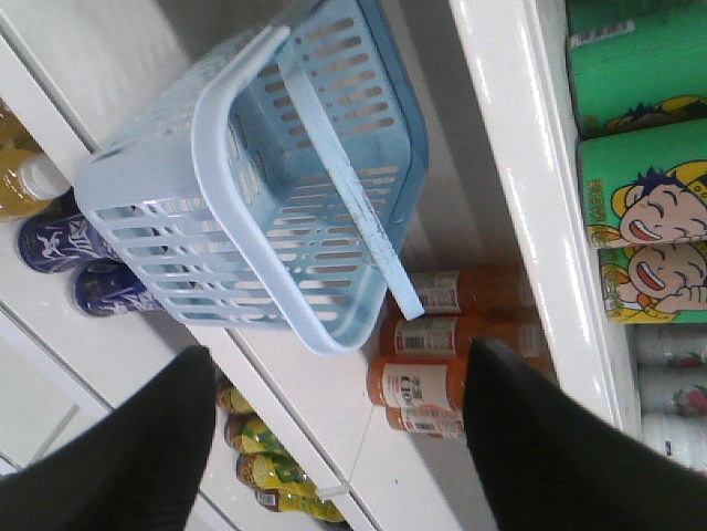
- At which pixel can you see the pale blue plastic shopping basket, and how far away, in m?
- (266, 188), 0.548 metres
- How distant is pixel (565, 489) from pixel (493, 72)?
- Straight line: 0.201 metres.
- Please identify which of pixel (59, 233) and pixel (203, 151) is nearest the camera.
- Closer: pixel (203, 151)
